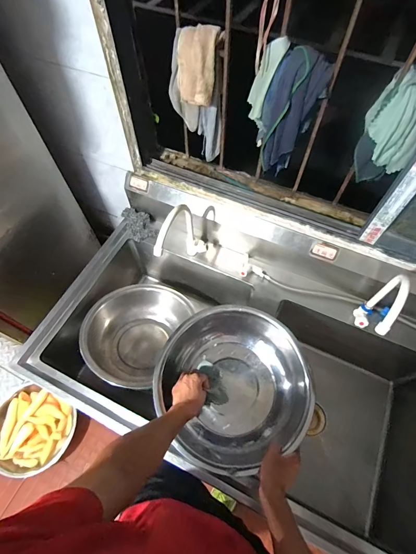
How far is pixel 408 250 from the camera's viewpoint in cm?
77.7

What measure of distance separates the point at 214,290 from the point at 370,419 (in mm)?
703

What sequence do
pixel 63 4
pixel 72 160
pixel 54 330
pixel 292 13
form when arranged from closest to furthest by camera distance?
pixel 292 13 → pixel 63 4 → pixel 54 330 → pixel 72 160

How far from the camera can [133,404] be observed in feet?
3.701

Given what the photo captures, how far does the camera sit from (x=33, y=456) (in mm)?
1352

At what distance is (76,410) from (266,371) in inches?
41.34

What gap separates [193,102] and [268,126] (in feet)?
0.731

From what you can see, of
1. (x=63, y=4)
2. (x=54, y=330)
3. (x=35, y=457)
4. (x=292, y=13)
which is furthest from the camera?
(x=35, y=457)

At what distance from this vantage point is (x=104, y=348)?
98.6 centimetres

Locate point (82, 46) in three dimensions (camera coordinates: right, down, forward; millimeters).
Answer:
(-311, -574, 731)

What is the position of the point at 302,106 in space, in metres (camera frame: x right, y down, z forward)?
(0.226, -0.406, 0.702)

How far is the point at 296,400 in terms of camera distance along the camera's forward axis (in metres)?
0.731

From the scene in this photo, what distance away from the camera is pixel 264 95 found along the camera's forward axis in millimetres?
724

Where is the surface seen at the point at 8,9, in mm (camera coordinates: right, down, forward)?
(-494, -664, 729)

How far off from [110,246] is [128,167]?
281mm

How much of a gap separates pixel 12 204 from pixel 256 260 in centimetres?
104.6

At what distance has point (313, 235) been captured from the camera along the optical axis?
874 mm

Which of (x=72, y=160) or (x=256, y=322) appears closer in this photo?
(x=256, y=322)

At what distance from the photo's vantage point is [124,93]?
2.656 ft

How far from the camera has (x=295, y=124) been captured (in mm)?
735

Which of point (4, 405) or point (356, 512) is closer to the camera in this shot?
point (356, 512)

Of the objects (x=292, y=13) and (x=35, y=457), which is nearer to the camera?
(x=292, y=13)

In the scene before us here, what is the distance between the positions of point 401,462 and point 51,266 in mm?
1431
